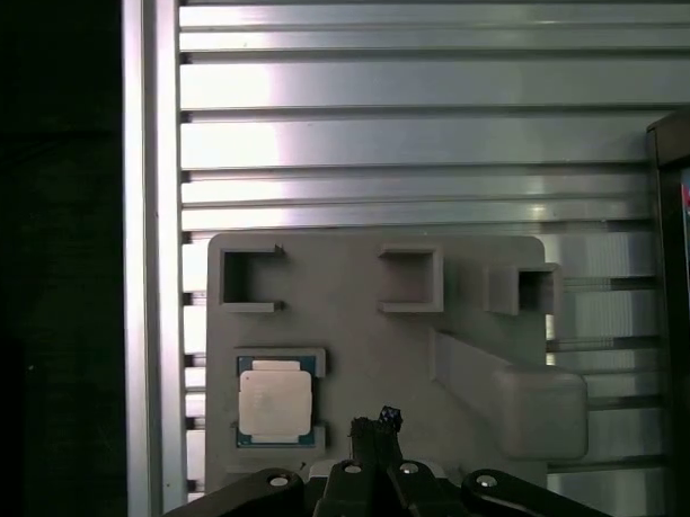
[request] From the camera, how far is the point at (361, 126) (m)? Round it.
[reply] Approximately 0.30 metres.
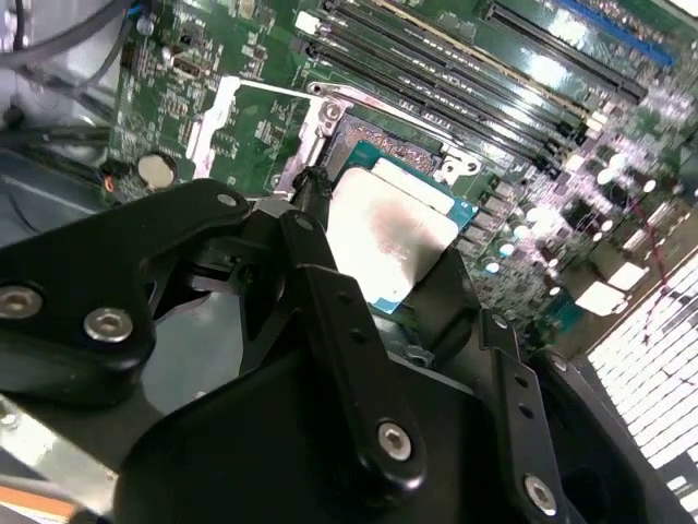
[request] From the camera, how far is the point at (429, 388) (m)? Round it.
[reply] Approximately 0.09 metres.
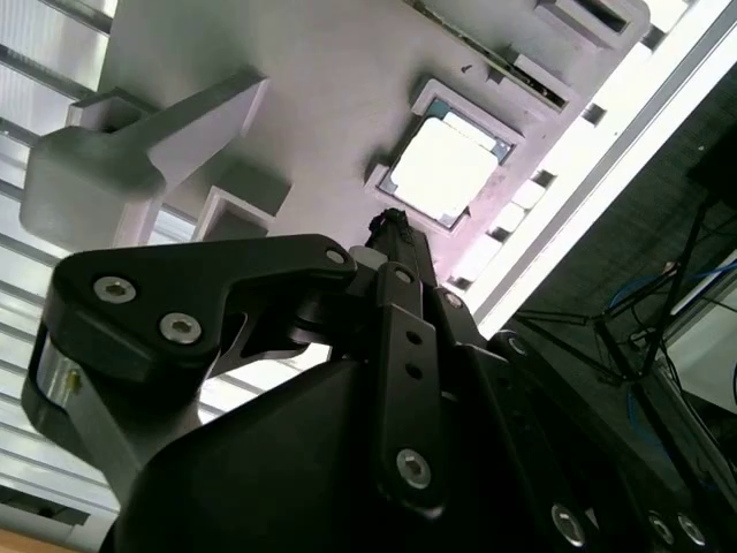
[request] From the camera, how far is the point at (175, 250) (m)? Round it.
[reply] Approximately 0.09 metres.
